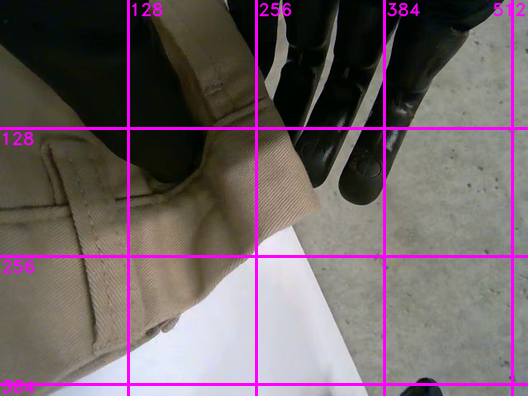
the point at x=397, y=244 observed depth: 19.5 in
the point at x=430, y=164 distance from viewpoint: 18.6 in
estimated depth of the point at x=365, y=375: 20.9 in
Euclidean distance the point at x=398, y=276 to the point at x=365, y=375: 7.0 in
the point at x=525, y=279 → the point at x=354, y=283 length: 9.2 in
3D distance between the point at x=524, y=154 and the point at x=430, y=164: 4.6 in
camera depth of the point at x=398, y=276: 19.7 in
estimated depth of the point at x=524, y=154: 17.3 in
